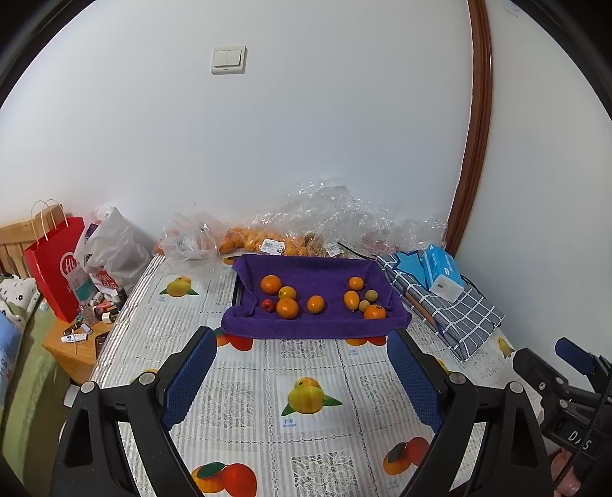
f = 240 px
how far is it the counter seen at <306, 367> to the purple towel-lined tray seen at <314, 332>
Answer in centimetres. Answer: 6.4 centimetres.
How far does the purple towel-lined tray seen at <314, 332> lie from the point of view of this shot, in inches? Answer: 15.4 inches.
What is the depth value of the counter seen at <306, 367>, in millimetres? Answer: 348 millimetres.
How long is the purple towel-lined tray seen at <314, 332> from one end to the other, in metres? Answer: 0.329 metres.
